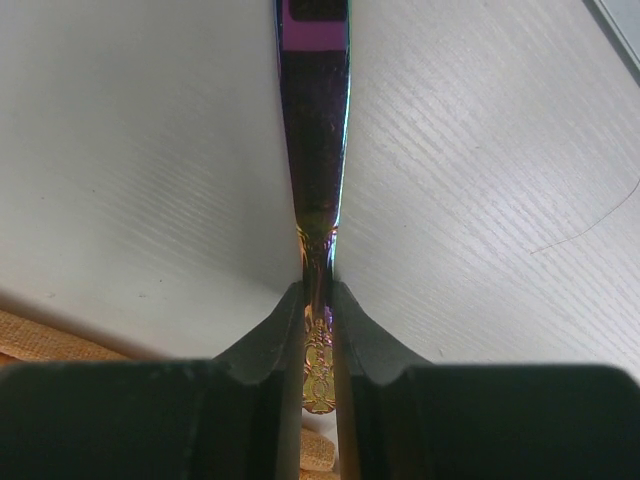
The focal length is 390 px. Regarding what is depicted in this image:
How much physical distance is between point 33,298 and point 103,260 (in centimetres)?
3.7

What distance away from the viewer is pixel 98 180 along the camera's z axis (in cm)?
12.2

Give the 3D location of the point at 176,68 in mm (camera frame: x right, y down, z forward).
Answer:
(-39, -47, 104)

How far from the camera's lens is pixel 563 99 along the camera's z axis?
0.11 meters

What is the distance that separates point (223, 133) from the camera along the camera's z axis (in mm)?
115

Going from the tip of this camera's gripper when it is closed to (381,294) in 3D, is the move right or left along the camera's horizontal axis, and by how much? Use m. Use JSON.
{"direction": "right", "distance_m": 0.025}

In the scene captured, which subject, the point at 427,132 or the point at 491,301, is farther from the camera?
the point at 491,301

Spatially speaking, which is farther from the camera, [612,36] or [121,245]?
[121,245]

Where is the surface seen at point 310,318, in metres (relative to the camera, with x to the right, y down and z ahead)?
(-0.004, 0.028, 0.149)

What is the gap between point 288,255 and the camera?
0.14 metres

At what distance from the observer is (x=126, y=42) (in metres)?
0.10

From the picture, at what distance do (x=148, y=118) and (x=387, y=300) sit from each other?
10.5cm

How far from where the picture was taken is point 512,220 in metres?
0.14

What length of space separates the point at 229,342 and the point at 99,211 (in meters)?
0.07

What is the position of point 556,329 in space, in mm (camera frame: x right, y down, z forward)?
(102, 37, 168)

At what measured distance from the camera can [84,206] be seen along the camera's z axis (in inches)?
5.01

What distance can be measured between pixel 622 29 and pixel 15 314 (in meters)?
0.22

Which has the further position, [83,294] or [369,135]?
[83,294]

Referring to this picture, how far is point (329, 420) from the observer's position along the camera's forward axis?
20.1 cm

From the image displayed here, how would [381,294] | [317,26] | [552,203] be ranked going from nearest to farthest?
[317,26]
[552,203]
[381,294]

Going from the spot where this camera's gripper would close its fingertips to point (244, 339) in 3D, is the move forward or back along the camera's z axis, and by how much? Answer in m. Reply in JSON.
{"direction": "back", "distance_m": 0.058}

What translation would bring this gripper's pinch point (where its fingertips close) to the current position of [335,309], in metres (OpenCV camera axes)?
(0.006, 0.001, -0.035)

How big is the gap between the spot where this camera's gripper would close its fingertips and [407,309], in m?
0.04

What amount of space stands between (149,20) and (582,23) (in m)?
0.11

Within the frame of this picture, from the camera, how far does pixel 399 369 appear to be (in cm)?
7.1

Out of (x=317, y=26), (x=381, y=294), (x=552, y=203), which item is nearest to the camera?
(x=317, y=26)
